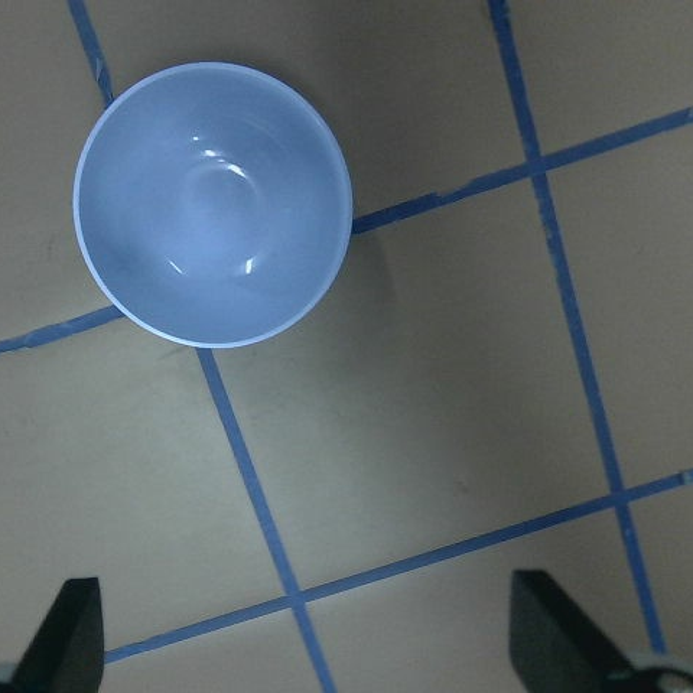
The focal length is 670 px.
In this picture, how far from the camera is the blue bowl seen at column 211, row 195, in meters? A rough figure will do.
0.42
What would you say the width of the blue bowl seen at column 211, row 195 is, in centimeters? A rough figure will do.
15
